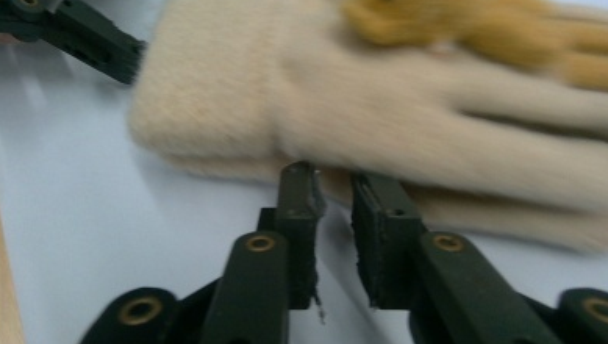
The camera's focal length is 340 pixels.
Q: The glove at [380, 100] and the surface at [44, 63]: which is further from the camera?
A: surface at [44, 63]
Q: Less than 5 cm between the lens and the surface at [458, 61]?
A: no
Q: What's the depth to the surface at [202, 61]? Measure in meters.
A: 0.126
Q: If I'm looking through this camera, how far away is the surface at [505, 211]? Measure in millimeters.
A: 94
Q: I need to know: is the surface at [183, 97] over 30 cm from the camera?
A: no
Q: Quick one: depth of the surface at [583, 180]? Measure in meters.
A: 0.082
